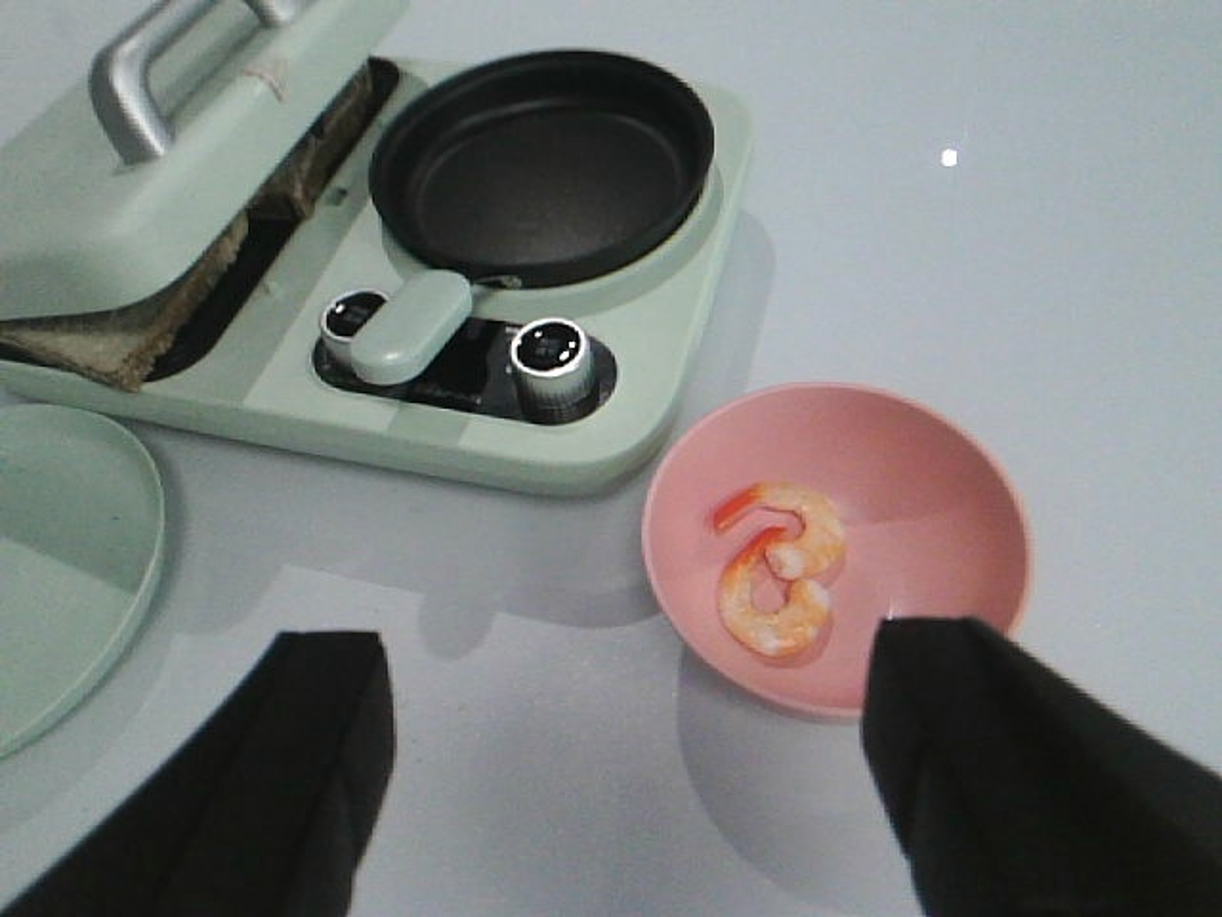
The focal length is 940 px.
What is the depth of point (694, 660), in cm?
36.9
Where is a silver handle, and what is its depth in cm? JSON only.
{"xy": [138, 128], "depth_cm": 36.2}
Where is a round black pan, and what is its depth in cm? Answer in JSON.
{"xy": [545, 167], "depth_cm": 47.3}
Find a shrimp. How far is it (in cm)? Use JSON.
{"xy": [783, 631], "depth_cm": 35.2}
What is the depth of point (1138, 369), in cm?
43.0
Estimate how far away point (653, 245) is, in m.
0.415
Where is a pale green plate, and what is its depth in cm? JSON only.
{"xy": [83, 501], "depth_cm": 43.9}
